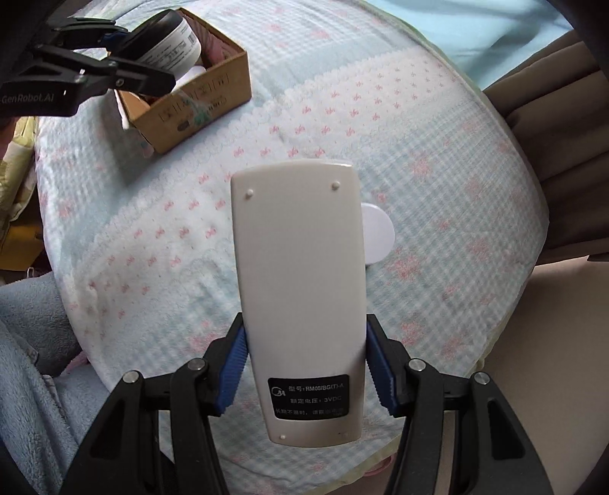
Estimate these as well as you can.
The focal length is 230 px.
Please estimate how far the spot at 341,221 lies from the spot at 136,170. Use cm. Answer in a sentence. Between the spot at 341,221 and the spot at 136,170, the distance is 34.4 centimetres.
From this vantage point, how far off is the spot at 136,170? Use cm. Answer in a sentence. The spot at 136,170 has a depth from the camera of 26.9 centimetres.
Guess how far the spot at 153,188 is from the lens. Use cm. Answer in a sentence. Looking through the camera, the spot at 153,188 is about 27.2 centimetres away.
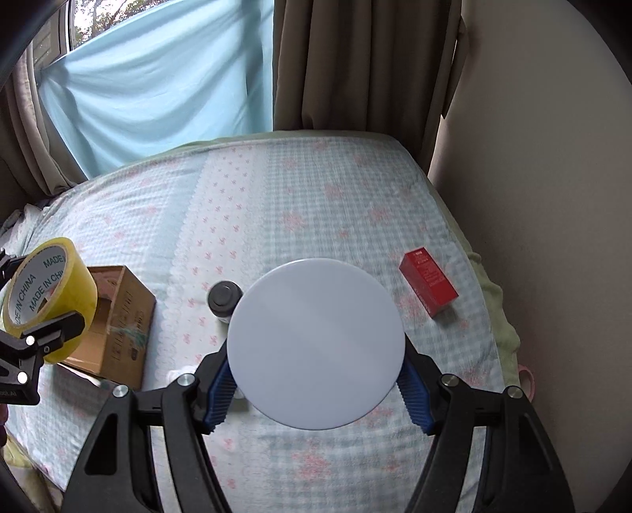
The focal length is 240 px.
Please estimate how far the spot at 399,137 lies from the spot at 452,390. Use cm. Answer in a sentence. Between the spot at 399,137 and the spot at 452,390, the distance is 84.9 centimetres.
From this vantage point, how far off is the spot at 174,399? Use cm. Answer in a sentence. The spot at 174,399 has a depth from the camera of 6.1 centimetres.
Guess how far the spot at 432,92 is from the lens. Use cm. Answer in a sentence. Looking through the camera, the spot at 432,92 is about 53.5 centimetres away.
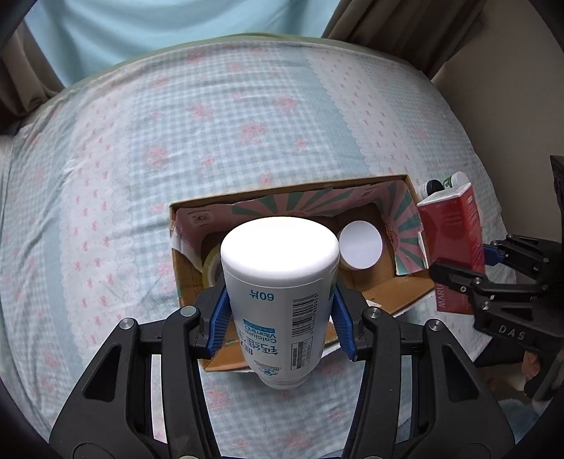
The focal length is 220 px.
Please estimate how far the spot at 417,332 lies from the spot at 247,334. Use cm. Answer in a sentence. Between the spot at 417,332 and the spot at 247,334, the distance is 7.6 centimetres.
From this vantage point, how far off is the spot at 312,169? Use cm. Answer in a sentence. The spot at 312,169 has a depth from the camera of 32.8 centimetres.
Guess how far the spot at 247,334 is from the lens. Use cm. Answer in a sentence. Looking through the camera, the spot at 247,334 is about 9.2 centimetres away.
